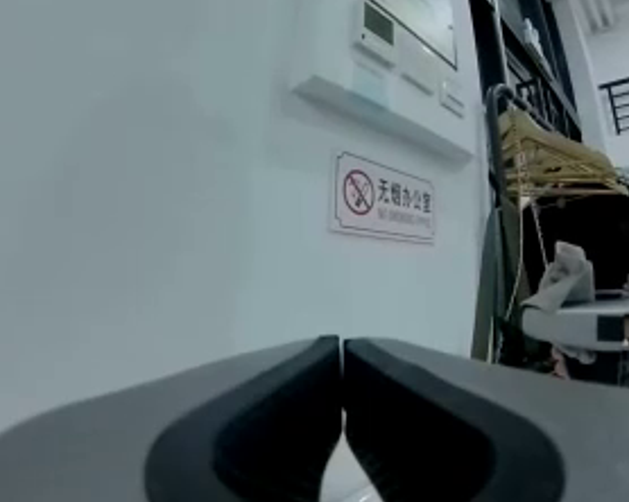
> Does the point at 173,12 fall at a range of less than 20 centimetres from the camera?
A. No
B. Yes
A
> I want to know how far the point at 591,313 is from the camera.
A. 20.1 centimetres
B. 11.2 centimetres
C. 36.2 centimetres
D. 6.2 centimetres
A
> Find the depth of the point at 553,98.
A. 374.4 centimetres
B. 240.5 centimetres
B
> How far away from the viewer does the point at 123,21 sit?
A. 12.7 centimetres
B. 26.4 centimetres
B
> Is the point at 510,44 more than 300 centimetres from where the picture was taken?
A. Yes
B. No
B
